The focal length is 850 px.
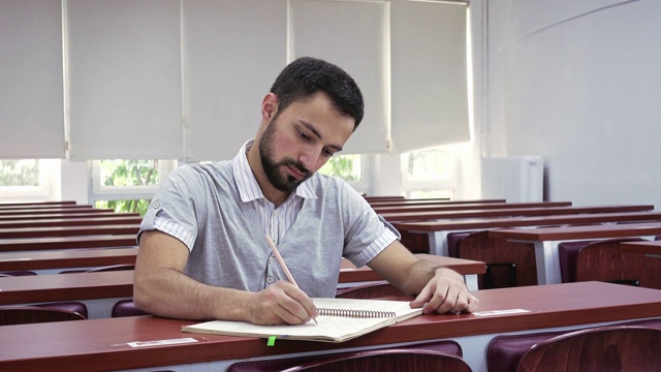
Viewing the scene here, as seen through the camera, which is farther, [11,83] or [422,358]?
[11,83]

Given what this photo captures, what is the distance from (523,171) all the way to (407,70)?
2290mm

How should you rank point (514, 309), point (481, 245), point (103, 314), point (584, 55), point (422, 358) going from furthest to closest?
point (584, 55), point (481, 245), point (103, 314), point (514, 309), point (422, 358)

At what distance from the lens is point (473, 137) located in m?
10.9

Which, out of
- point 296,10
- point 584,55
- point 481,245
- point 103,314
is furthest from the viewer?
point 296,10

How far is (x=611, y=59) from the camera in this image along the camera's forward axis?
8.08 meters

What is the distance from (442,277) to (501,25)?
8.75 metres

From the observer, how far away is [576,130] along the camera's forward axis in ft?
28.3

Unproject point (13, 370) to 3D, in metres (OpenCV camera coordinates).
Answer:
(-0.45, 0.26, 1.20)

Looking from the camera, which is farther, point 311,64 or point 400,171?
point 400,171

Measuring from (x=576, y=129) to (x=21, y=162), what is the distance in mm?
6255

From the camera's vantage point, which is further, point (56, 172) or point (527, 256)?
point (56, 172)

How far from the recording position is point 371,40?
35.0 feet

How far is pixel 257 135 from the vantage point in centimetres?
197

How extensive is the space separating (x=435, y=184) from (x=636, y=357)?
982 centimetres

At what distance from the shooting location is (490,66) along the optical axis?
34.1ft

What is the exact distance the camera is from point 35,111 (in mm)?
9484

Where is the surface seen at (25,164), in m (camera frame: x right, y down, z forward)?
(-3.57, -0.25, 9.90)

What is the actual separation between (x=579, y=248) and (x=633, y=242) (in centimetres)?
20

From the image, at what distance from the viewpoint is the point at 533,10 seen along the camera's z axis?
930cm

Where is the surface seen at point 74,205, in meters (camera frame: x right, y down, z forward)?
(-2.57, 0.19, 8.48)

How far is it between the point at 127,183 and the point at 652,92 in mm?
6026

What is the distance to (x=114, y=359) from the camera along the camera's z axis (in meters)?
1.26
